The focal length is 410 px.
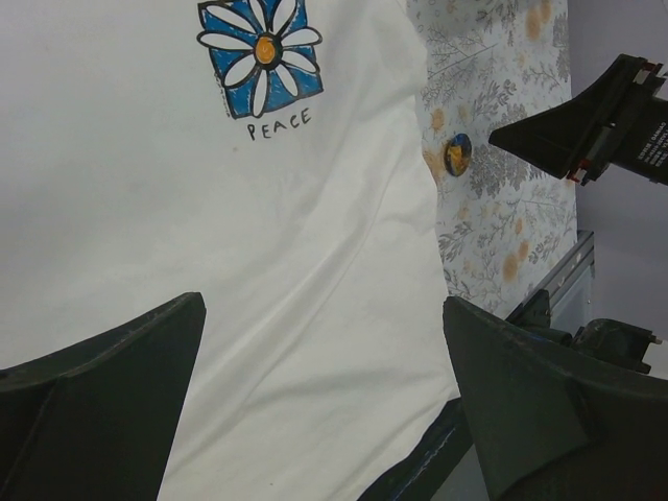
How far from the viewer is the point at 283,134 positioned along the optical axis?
280mm

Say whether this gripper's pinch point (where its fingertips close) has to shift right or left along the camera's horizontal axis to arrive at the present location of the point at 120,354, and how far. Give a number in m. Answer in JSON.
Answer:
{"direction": "left", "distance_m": 0.044}

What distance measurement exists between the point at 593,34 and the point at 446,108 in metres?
0.358

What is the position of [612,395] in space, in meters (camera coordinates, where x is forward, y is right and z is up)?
(0.063, 0.044, -0.022)

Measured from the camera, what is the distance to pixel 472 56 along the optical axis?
0.425 m

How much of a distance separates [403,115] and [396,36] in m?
0.072

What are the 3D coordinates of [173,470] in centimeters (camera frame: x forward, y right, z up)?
(25.6, -9.6, -13.6)

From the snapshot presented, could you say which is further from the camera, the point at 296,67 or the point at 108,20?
the point at 296,67

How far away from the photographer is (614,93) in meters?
0.311

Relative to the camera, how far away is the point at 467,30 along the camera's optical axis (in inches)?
16.30

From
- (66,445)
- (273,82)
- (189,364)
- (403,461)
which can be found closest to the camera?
(66,445)

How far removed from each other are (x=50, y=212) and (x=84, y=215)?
15 mm

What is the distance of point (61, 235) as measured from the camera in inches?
8.09

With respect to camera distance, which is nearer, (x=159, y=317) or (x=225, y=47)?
(x=159, y=317)

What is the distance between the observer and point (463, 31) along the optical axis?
1.346ft

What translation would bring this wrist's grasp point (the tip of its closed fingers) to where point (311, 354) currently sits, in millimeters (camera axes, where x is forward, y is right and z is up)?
(169, -10, -60)

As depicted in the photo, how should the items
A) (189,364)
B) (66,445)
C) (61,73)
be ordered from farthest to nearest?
(61,73) > (189,364) > (66,445)

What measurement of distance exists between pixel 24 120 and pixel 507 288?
526 millimetres

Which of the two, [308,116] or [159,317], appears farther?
[308,116]

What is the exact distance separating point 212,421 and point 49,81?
0.705ft

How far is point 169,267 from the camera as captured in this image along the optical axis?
0.243m

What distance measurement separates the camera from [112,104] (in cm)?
21.4

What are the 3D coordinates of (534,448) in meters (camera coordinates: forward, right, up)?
(0.085, 0.044, -0.041)

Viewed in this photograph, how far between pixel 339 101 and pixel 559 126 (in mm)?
198

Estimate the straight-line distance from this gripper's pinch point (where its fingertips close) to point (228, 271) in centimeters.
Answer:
13.4

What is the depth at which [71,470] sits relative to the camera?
0.243 ft

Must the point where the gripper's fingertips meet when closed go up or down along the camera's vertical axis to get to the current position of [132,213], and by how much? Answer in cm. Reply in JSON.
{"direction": "up", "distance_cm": 4.1}
